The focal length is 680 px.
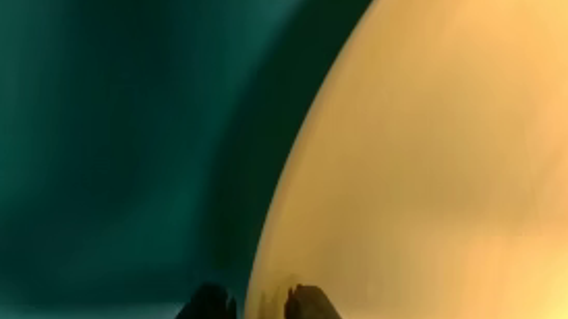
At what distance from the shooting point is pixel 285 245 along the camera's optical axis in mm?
101

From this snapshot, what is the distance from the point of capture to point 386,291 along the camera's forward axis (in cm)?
10.7

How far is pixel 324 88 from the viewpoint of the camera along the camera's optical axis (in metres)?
0.10

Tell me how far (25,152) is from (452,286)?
0.223ft

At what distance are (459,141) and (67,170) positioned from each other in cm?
5.8

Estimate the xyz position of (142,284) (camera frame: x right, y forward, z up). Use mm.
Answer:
(-22, 104, -19)

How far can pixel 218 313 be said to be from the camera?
0.281 feet

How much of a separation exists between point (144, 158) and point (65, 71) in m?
0.02

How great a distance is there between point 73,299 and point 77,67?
3.6 cm

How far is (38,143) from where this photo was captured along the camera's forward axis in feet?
0.31

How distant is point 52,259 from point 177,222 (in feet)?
0.06

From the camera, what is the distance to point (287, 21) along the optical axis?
0.09m

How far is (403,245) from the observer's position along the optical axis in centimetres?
10.5

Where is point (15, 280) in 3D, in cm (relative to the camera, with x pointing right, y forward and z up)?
(-4.0, 10.2, -1.8)

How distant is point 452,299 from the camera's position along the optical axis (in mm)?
110

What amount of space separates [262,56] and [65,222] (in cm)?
3.8

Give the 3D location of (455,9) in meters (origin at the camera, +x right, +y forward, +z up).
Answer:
(0.025, 0.096, 0.022)

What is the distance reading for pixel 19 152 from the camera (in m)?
0.10
